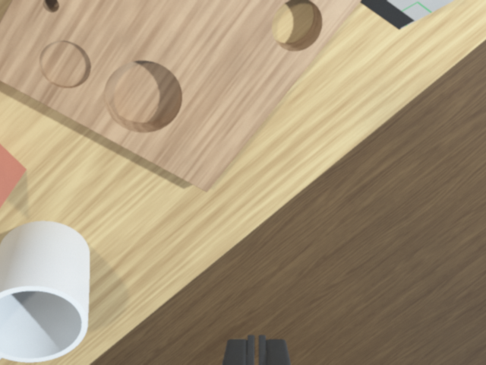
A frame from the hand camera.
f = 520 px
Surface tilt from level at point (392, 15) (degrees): 47
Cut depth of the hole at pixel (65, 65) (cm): 0.4
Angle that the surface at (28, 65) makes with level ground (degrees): 0
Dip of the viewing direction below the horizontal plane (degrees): 56
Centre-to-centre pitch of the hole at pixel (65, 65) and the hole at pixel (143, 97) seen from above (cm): 5.4
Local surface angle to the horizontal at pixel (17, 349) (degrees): 90
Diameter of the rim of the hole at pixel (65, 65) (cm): 3.2
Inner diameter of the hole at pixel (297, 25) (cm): 3.6
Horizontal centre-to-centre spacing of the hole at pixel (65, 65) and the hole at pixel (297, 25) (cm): 15.6
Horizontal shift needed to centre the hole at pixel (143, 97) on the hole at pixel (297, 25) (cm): 11.7
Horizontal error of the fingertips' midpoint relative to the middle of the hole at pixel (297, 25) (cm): 8.9
